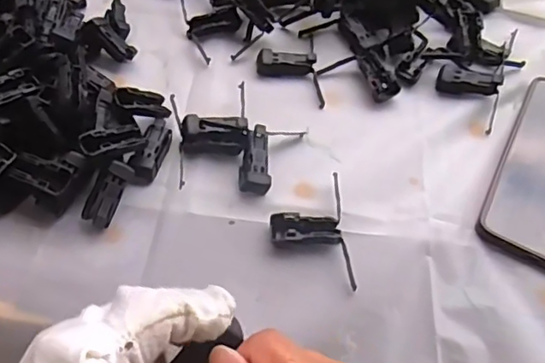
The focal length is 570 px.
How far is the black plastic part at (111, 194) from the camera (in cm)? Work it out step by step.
Edges: (126, 164), (93, 225)
Actual span ≈ 4.9 cm
Apparent span = √((126 - 93)² + (225 - 164)²) = 69 px
Distance from the camera = focal length × actual span / apparent span = 570 × 4.9 / 69 = 40.5 cm
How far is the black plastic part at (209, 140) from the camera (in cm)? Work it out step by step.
Edges: (243, 81), (243, 192)
Actual span ≈ 8.3 cm
Apparent span = 192 - 81 = 111 px
Distance from the camera = focal length × actual span / apparent span = 570 × 8.3 / 111 = 42.6 cm
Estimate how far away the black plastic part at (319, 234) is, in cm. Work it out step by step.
Edges: (333, 172), (354, 292)
Actual span ≈ 8.3 cm
Apparent span = √((354 - 333)² + (292 - 172)²) = 122 px
Distance from the camera = focal length × actual span / apparent span = 570 × 8.3 / 122 = 38.8 cm
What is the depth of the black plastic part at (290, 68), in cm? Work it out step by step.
Edges: (308, 36), (322, 109)
Actual span ≈ 6.2 cm
Apparent span = √((322 - 308)² + (109 - 36)²) = 74 px
Distance from the camera = focal length × actual span / apparent span = 570 × 6.2 / 74 = 47.8 cm
